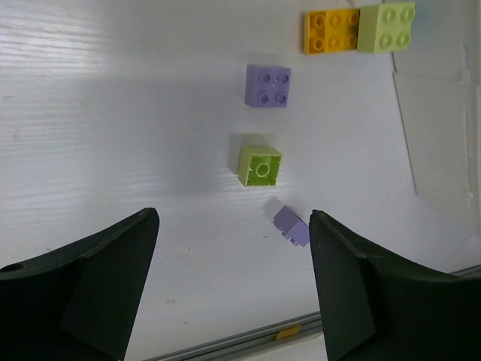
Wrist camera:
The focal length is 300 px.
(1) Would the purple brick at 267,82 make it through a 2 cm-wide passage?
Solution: No.
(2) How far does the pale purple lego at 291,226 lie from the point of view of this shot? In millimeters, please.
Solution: 294 mm.
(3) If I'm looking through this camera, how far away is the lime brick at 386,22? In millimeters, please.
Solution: 204 mm.
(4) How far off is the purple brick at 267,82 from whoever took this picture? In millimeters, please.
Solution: 229 mm.
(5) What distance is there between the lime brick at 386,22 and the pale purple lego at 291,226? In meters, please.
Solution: 0.186 m.
